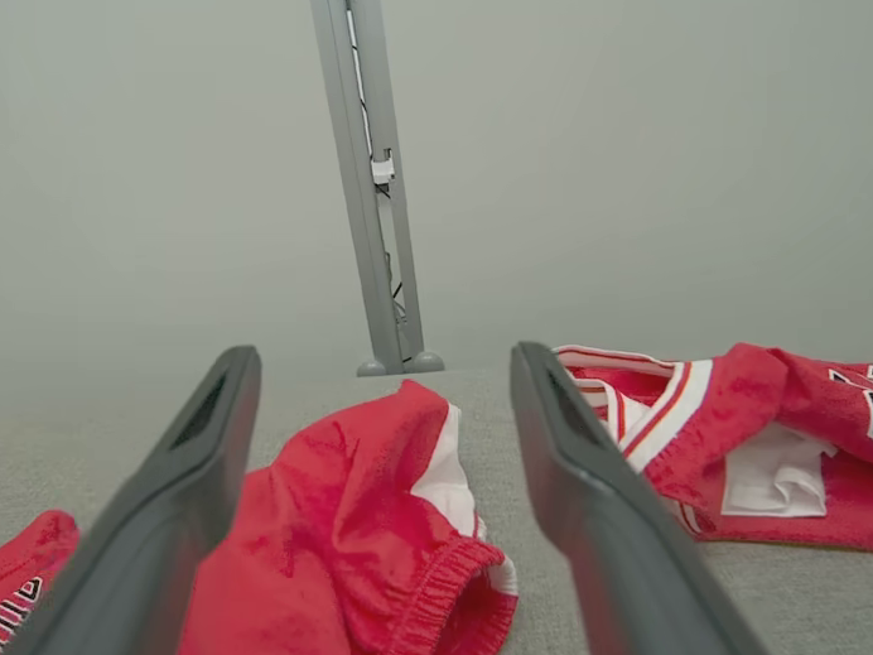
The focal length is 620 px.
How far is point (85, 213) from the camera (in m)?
0.760
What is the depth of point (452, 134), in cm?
69.9
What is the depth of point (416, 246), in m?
0.755
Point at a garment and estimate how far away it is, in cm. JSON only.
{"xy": [806, 451], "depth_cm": 30.2}
